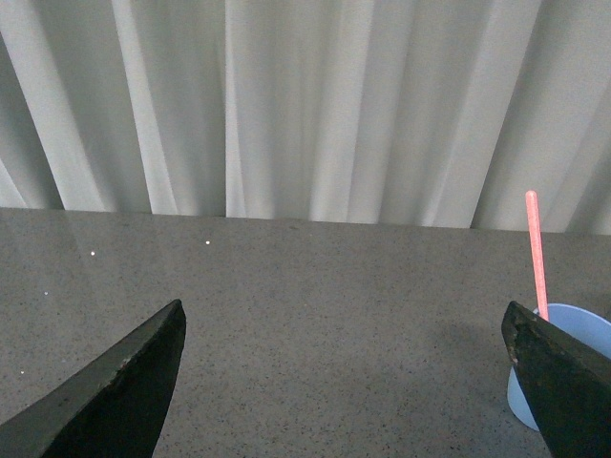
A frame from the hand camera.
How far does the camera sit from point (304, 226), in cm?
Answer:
66.7 centimeters.
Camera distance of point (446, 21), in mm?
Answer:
Its depth is about 507 millimeters.
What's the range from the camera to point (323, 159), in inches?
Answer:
Depth: 24.5 inches.
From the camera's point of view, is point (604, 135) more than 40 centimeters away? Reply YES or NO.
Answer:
YES.
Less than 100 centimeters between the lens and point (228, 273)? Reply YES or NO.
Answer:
YES.
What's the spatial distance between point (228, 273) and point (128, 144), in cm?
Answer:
Looks like 29.3 centimeters.
